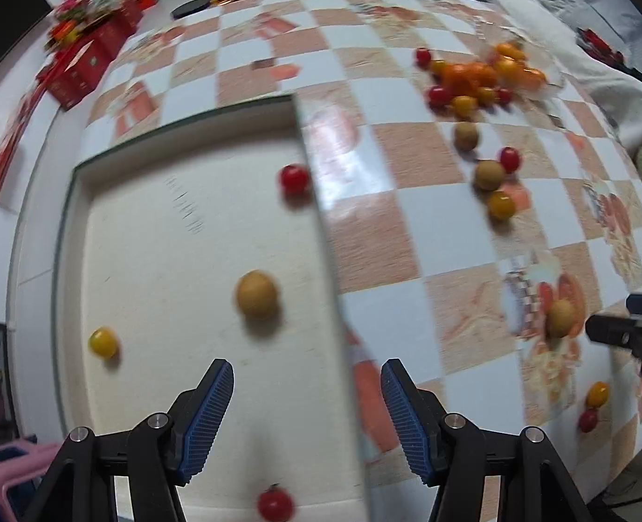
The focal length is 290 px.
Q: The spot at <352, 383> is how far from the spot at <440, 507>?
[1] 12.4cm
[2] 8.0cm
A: [1] 12.4cm
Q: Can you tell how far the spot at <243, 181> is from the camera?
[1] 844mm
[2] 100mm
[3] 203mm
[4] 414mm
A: [3] 203mm
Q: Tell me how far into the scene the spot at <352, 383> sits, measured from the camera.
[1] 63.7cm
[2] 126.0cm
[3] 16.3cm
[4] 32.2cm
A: [3] 16.3cm
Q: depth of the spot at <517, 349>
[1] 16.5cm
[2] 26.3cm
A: [1] 16.5cm
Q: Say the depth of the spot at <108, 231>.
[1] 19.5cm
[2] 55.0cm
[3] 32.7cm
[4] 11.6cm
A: [1] 19.5cm
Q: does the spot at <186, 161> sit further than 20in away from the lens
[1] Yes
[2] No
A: [2] No
